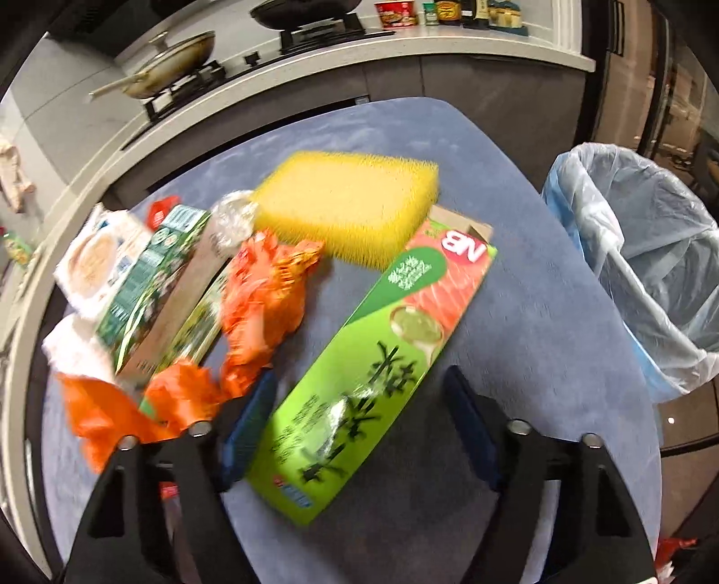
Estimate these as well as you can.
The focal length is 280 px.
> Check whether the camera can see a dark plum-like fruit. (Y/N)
N
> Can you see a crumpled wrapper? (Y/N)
Y
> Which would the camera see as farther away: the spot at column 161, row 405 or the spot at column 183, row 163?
the spot at column 183, row 163
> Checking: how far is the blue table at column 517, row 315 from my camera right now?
5.1 inches
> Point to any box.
column 364, row 378
